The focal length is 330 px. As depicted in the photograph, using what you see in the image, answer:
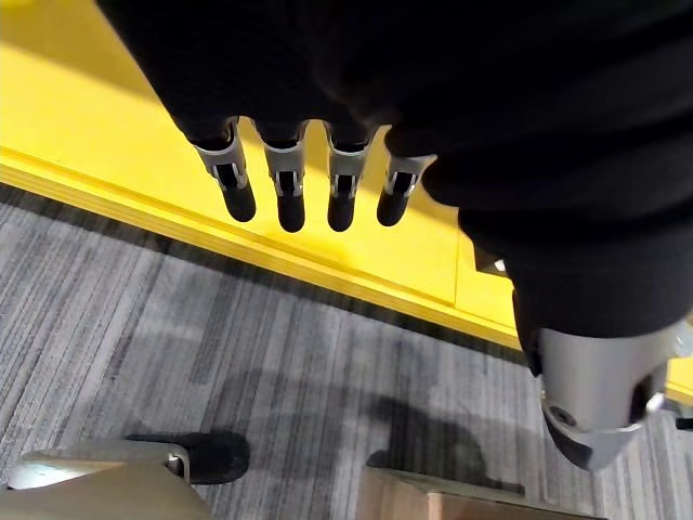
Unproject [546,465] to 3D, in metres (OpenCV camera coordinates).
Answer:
(0.393, 0.399, 0.674)

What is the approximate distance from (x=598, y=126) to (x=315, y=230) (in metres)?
0.373

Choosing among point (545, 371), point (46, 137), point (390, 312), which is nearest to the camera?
point (545, 371)

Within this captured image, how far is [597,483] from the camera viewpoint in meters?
0.706

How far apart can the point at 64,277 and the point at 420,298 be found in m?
0.521

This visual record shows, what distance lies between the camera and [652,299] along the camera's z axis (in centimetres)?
9.2

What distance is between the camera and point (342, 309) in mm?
626

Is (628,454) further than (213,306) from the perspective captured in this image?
Yes

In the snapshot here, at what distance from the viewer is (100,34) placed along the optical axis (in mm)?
391

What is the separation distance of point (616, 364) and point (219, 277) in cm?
55.1

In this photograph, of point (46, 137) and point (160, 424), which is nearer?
point (46, 137)

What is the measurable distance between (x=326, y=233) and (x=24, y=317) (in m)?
0.440

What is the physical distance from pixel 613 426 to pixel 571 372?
0.052m

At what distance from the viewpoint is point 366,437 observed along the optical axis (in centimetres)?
56.7

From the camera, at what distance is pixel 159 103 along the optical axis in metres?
0.389

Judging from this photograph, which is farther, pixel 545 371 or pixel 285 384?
pixel 285 384

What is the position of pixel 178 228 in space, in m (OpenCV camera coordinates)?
(-0.205, -0.049, 0.383)

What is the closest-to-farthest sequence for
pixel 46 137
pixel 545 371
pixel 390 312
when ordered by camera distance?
pixel 545 371, pixel 46 137, pixel 390 312

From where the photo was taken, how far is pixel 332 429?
1.812 feet

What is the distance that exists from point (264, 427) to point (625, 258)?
1.820 ft

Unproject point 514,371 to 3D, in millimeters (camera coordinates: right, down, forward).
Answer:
(352, 221, 722)

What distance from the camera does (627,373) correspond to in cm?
12.9

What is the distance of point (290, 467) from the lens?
1.685 ft
